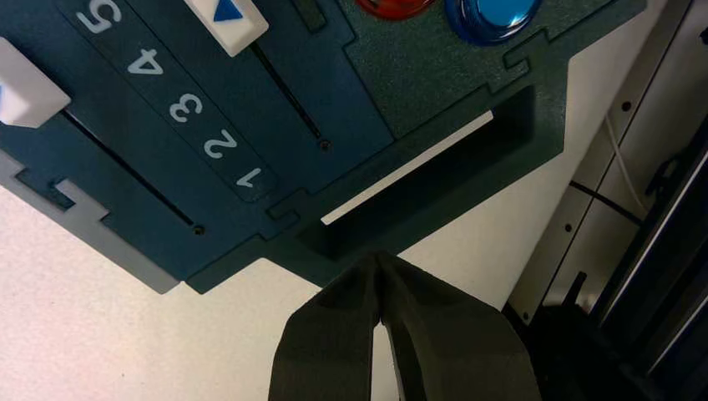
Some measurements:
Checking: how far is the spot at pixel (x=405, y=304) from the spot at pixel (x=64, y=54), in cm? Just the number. 11.3
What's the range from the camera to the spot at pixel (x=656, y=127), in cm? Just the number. 36.1
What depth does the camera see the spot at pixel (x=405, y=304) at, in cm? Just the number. 9.5
